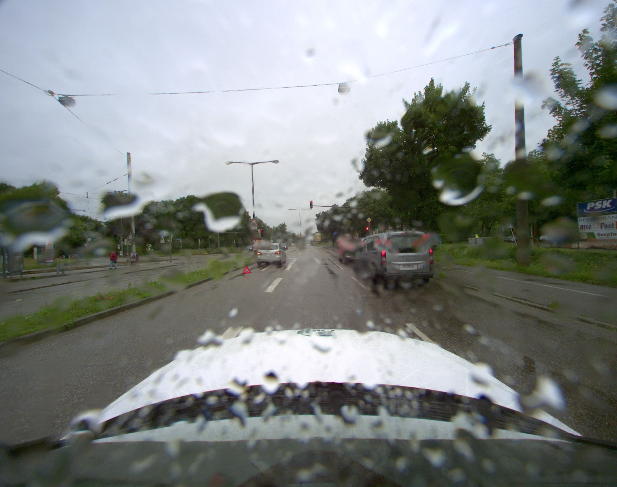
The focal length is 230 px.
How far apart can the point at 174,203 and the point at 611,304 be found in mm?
78041

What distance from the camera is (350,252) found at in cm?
1582

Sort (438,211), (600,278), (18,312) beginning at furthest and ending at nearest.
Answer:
(438,211)
(600,278)
(18,312)

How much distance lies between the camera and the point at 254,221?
24.2m

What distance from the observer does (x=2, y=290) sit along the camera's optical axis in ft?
34.8

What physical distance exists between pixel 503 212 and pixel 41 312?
5848 centimetres

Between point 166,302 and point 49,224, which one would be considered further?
point 49,224

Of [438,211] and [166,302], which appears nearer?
[166,302]

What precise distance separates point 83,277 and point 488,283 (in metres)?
21.2

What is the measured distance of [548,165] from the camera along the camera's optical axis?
8.43m

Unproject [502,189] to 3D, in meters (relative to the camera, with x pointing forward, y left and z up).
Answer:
(49.78, -40.88, 11.29)

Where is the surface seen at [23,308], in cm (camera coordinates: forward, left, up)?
(428, 537, -121)

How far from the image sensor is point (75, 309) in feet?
16.5

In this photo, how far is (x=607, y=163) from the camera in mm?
6364

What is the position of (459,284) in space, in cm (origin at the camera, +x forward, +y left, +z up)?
(773, -491, -138)

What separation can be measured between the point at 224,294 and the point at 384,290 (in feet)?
23.9

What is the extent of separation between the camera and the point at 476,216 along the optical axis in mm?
62366

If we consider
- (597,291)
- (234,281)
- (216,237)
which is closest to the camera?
(597,291)

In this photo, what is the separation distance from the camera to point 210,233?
231 feet

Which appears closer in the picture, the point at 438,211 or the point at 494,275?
the point at 494,275

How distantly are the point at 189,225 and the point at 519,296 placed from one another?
74.0 meters

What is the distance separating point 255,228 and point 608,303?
23087 millimetres

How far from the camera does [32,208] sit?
4622 cm
